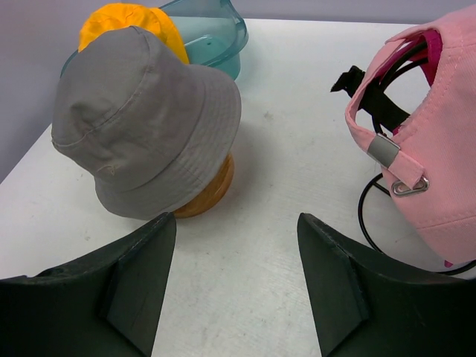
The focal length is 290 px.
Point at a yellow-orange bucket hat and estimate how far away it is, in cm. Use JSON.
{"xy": [113, 16], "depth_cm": 52.9}
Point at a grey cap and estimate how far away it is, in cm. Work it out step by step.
Location: (147, 120)
Edges: (59, 83), (218, 170)
Span in the image = √((218 - 59)² + (170 - 83)²) = 181 px
True span ≈ 18.9 cm
Depth = focal length · true span / span in the image = 290 · 18.9 / 181 = 30.3 cm
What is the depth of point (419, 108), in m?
0.184
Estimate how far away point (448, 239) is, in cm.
18.6
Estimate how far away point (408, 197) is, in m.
0.193
